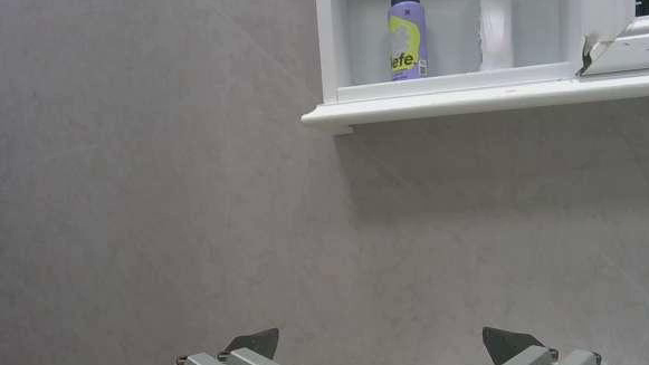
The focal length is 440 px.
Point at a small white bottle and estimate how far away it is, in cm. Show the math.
Pixel: (503, 29)
Endpoints: (481, 16), (512, 15)
Apparent size = √((512 - 481)² + (16 - 15)²) = 31 px
Physical size ≈ 3.4 cm
Distance from the camera = focal length · physical size / apparent size = 440 · 3.4 / 31 = 48.3 cm
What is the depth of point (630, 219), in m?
0.54
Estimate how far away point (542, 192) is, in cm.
55.6
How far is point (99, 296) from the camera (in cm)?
71.7
